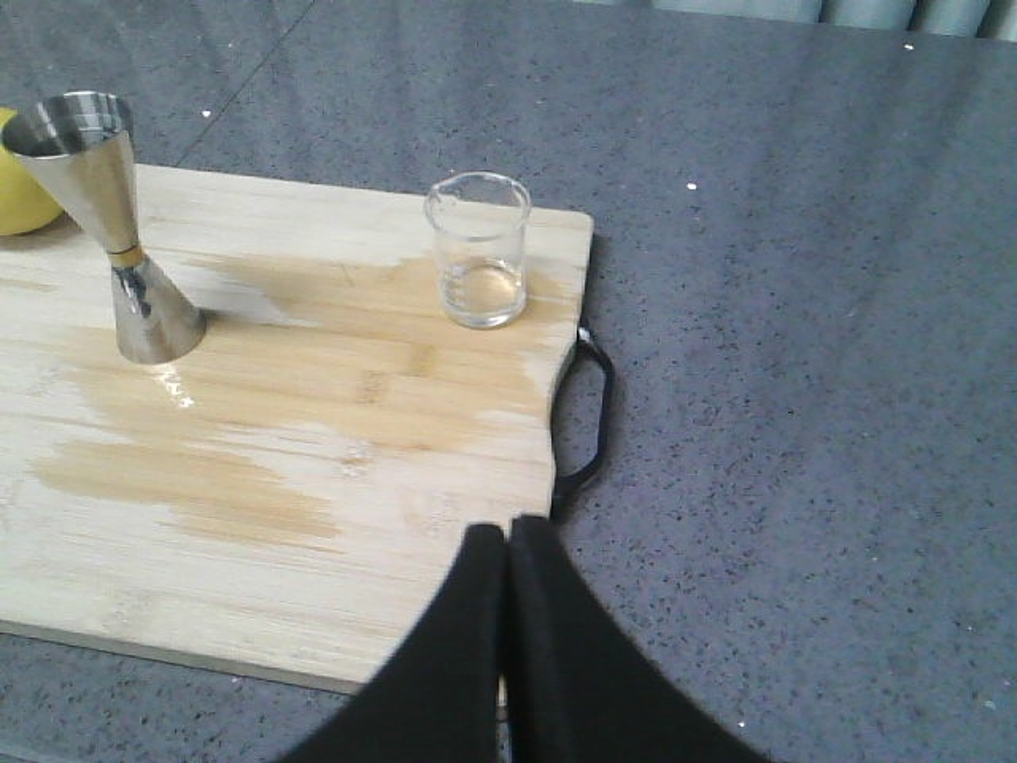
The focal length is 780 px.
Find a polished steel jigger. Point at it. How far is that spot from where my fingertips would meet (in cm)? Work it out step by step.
Where the fingertips would meet: at (519, 576), depth: about 11.7 cm
Polished steel jigger: at (115, 221), depth: about 32.0 cm
Ahead = object depth - fingertip depth = 32.0 - 11.7 = 20.3 cm
Right of the fingertips: about -16.3 cm
Down from the fingertips: about -9.0 cm
Straight-line distance = sqrt(ahead^2 + right^2 + down^2) = sqrt(20.3^2 + (-16.3)^2 + (-9.0)^2) = 27.5 cm
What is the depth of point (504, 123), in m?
0.54
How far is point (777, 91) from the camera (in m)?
0.57
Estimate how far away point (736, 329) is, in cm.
40.9
